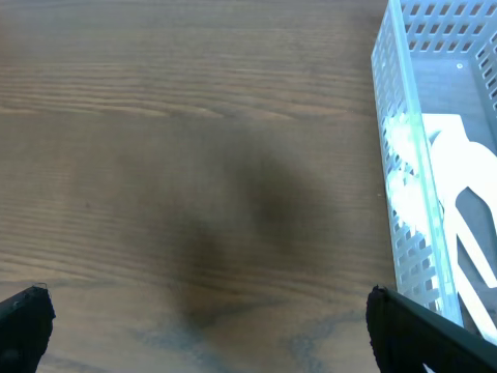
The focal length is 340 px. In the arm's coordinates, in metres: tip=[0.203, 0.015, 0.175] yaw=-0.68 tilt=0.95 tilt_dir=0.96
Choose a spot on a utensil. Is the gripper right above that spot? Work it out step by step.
Utensil: at (489, 181)
Going straight down, the gripper lands at: (223, 343)
Error right in the picture ≈ 0.237 m
Error up in the picture ≈ 0.130 m
Picture right, in the arm's axes = (cos(yaw), sin(yaw)) = (cos(-0.68), sin(-0.68)) = (0.778, -0.629)
Picture up, in the arm's axes = (-sin(yaw), cos(yaw)) = (0.629, 0.778)
Move = error right · picture right + error up · picture up = 0.237 · (0.778, -0.629) + 0.130 · (0.629, 0.778) = (0.266, -0.048) m
Goal = tip + move = (0.203, 0.015) + (0.266, -0.048) = (0.469, -0.033) m
Length of the move = √(0.266² + (-0.048)²) = 0.270 m
Lined up (within 0.02 m)? 0.270 ≥ 0.02, so no
